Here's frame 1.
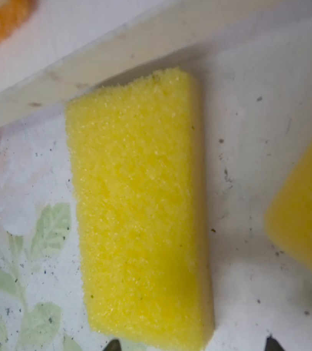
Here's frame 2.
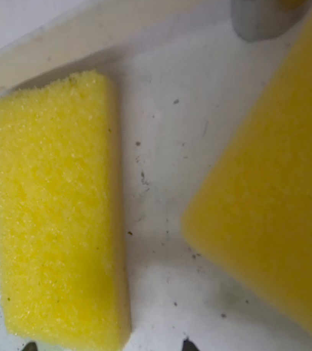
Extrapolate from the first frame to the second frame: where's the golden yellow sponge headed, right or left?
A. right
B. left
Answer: B.
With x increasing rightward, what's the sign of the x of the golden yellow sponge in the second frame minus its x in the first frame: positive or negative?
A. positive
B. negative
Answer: B.
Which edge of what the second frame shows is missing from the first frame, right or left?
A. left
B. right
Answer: B.
